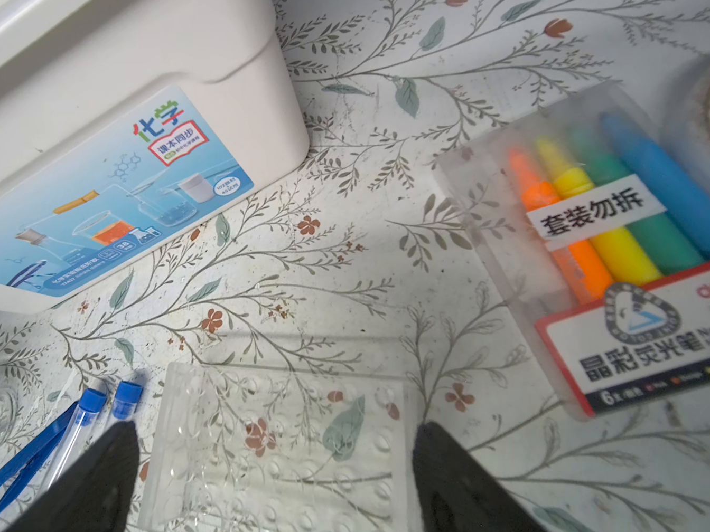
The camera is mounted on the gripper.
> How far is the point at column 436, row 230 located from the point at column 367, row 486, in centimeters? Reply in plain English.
The distance separating the point at column 436, row 230 and the point at column 367, row 486 is roughly 13.5 centimeters.
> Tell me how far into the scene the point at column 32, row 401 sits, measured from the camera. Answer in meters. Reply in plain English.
Along the camera's viewing axis, the point at column 32, row 401 is 0.234 meters out.
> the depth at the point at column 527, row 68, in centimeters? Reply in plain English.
The range from the camera to the point at column 527, row 68 is 25.2 centimeters.
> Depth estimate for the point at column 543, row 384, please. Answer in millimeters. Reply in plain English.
From the viewpoint of this photo, the point at column 543, row 384 is 195 millimeters away.
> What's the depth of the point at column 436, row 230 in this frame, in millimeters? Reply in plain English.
The point at column 436, row 230 has a depth from the camera of 227 millimeters.
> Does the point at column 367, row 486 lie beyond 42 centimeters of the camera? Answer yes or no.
no
